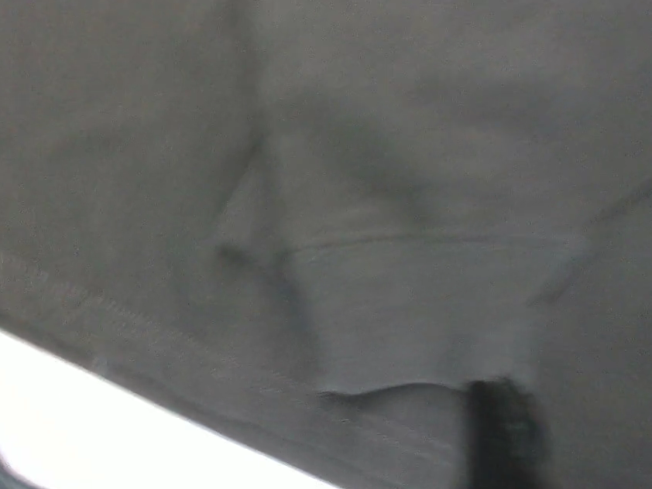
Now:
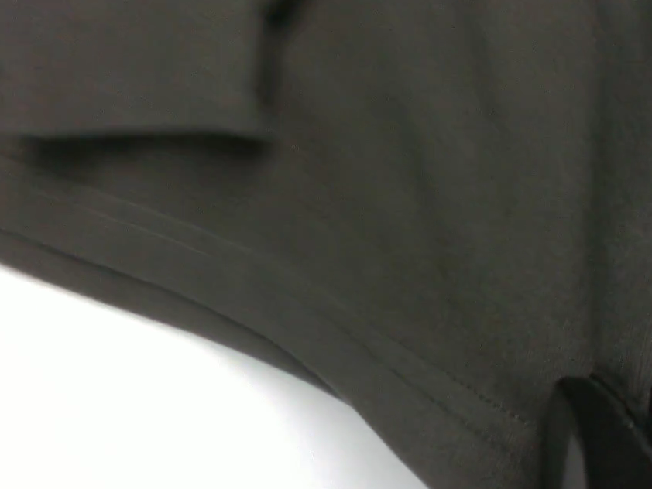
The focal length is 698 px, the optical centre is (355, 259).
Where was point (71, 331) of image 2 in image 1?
out of view
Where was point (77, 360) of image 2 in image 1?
out of view
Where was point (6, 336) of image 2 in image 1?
out of view
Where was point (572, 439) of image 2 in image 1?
on the gripper
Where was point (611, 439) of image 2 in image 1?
on the gripper
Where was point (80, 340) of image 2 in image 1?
out of view
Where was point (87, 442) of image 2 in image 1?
out of view
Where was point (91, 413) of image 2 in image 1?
out of view
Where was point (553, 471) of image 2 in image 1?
on the gripper
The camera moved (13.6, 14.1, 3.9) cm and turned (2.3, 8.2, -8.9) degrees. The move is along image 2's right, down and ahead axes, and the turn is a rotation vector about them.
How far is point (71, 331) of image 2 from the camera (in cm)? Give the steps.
In image 1: out of view, so can't triangulate
Estimated depth ≈ 22.8 cm
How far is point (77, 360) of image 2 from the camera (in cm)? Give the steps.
In image 1: out of view, so can't triangulate
Estimated depth ≈ 22.9 cm
